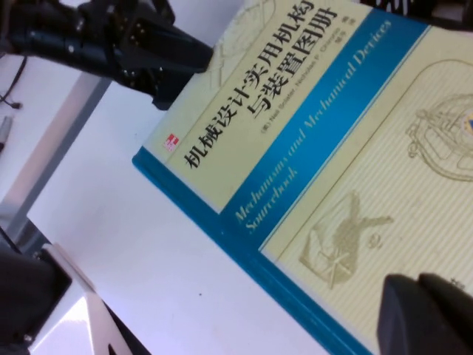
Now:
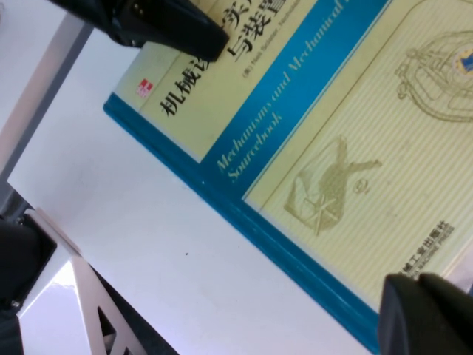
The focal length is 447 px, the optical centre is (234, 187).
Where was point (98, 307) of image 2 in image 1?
[109, 344]
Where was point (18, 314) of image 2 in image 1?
[29, 348]
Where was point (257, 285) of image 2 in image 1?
[267, 329]
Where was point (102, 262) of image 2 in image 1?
[115, 299]
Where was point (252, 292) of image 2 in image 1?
[261, 335]
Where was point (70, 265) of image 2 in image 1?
[84, 301]
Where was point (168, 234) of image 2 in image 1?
[181, 274]
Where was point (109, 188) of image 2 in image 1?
[125, 227]
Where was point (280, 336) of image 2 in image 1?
out of view
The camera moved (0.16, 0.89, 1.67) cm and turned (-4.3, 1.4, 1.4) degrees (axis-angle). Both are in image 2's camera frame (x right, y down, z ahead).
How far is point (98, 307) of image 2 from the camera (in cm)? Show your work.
Match in image 1: (109, 344)
Lens distortion: small
With the camera's turn undone = (109, 344) rotated by (4.3, -1.4, -1.4) degrees = (104, 311)
Disparity in x = 104 − 98 = 6 px, too small to triangulate
Depth by eye ≈ 55.9 cm
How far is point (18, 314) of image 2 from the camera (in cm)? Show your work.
Match in image 1: (29, 348)
Lens distortion: small
With the camera's turn undone = (29, 348) rotated by (4.3, -1.4, -1.4) degrees = (24, 318)
Disparity in x = 24 − 18 = 6 px, too small to triangulate
Depth by eye ≈ 55.3 cm
